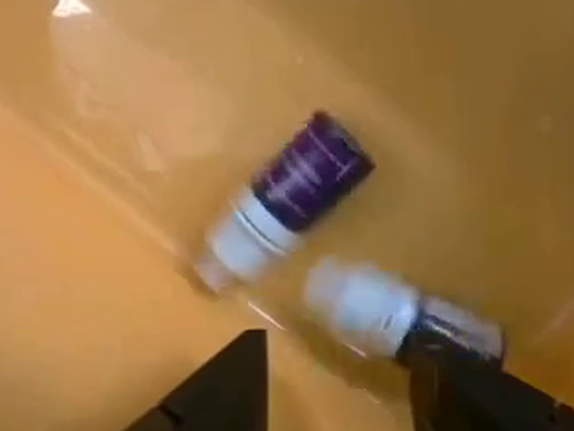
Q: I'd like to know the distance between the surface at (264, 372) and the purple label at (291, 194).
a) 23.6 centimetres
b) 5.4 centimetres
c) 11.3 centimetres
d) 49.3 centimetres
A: b
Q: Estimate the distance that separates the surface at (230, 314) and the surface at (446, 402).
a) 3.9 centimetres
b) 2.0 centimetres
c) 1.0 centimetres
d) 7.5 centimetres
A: d
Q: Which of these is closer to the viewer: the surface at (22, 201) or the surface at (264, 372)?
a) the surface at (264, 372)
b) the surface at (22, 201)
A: a
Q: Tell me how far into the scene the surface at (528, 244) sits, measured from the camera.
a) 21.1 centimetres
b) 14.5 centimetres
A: b
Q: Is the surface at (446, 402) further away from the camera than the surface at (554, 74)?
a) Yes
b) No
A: b
